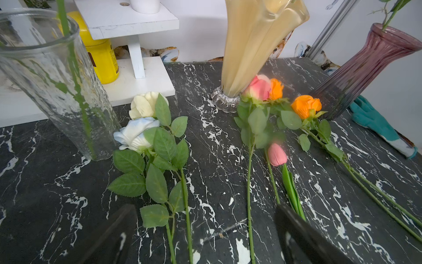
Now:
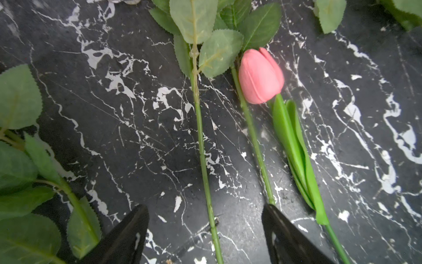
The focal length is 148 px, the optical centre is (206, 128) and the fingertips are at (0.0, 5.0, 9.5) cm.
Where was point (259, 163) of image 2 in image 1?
[274, 195]
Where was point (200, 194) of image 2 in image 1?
[243, 200]
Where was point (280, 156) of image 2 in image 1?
[285, 196]
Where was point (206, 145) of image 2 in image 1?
[249, 177]
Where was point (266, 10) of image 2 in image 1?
[279, 133]
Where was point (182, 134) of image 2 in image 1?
[238, 168]
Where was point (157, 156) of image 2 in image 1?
[224, 173]
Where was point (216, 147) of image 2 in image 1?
[253, 180]
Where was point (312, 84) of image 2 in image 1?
[298, 169]
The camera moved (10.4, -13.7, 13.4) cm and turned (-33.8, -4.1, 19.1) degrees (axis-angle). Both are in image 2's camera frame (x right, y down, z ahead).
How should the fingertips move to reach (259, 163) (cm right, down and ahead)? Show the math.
In image 1: (274, 195)
Lens distortion: small, but non-square pixels can throw off triangulation
Estimated depth: about 14.5 cm
Right of the camera: about 5.2 cm
Down from the camera: about 3.2 cm
From the fingertips = (right, down, depth) - fingertips = (5.2, 3.2, 14.5) - (0.0, 5.0, 9.5) = (5.2, -1.8, 5.0) cm
Between the fingers? no
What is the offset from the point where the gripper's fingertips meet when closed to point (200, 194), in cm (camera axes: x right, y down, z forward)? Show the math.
In image 1: (243, 200)
Lens distortion: small
Without the rotation = (243, 200) rotated by (33.8, 4.1, -19.1) degrees = (258, 93)
Parallax in y = 93 - 194 = -101 px
Pixels from centre = 93 - 128 = -35 px
Depth = (focal length * move down - pixels from centre * move ahead) / parallax = (148 * (-13.7) - (-35) * 13.4) / (-101) = (-2027.6 - (-469)) / (-101) = -1558.6 / (-101) = 15.4 cm
Right of the camera: about -0.7 cm
Down from the camera: about 6.4 cm
From the fingertips = (right, down, depth) - fingertips = (-0.7, 6.4, 15.4) - (0.0, 5.0, 9.5) = (-0.7, 1.4, 5.9) cm
Between the fingers? no
